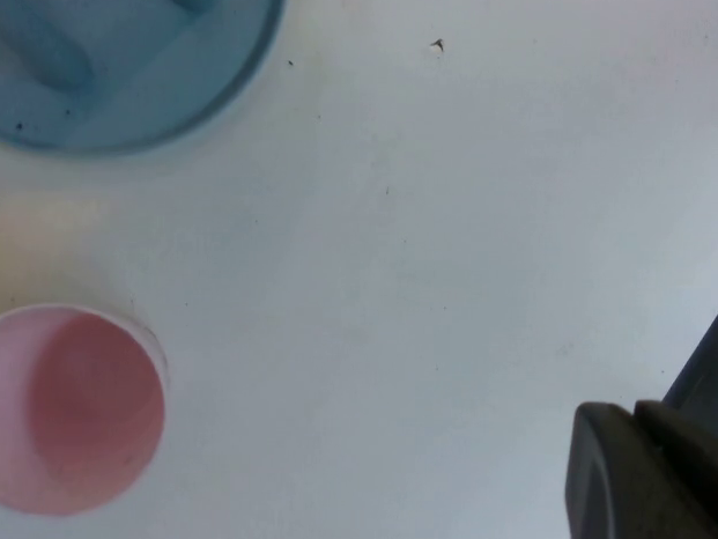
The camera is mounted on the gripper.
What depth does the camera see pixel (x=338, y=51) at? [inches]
Pixel (x=338, y=51) sits about 14.1 inches away.
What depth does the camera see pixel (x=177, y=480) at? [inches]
Pixel (x=177, y=480) sits about 13.5 inches away.
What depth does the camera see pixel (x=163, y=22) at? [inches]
Pixel (x=163, y=22) sits about 13.6 inches away.
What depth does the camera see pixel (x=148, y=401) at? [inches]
Pixel (x=148, y=401) sits about 13.3 inches away.
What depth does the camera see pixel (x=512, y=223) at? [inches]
Pixel (x=512, y=223) sits about 14.5 inches away.
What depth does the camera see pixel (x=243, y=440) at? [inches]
Pixel (x=243, y=440) sits about 13.7 inches away.
